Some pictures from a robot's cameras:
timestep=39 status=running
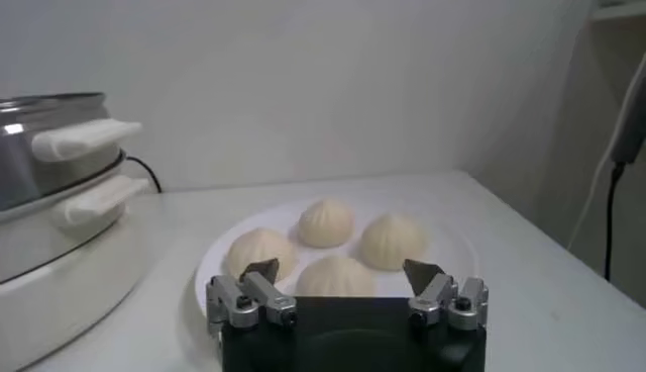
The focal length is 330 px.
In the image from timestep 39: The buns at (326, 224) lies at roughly 0.444 m from the camera.
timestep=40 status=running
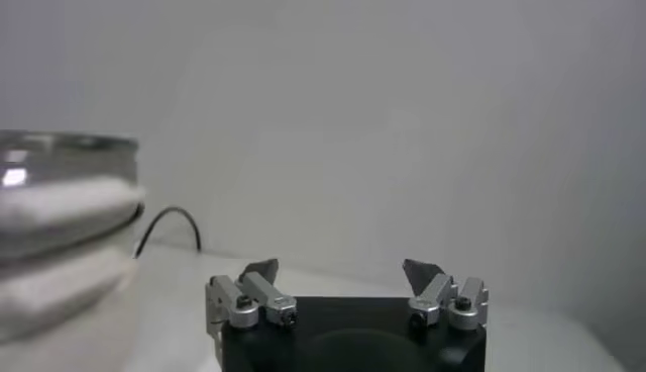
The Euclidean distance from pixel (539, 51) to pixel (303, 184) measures 0.397 m.
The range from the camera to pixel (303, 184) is 0.570 m.
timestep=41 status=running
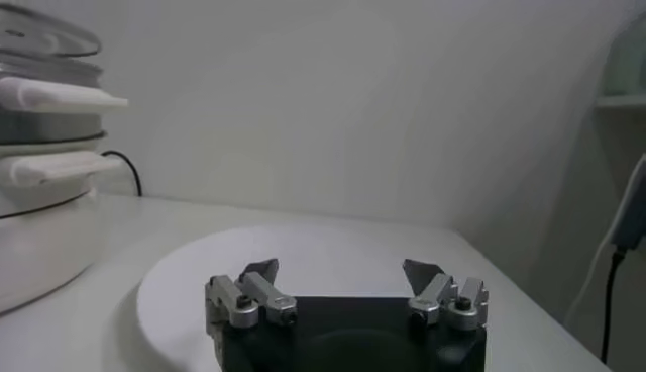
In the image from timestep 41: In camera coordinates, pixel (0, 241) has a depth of 0.267 m.
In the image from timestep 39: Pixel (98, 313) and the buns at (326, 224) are 0.271 m apart.
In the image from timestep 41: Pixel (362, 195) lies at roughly 0.657 m from the camera.
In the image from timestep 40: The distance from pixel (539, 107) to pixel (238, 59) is 0.469 m.
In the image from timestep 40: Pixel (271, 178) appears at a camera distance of 0.582 m.
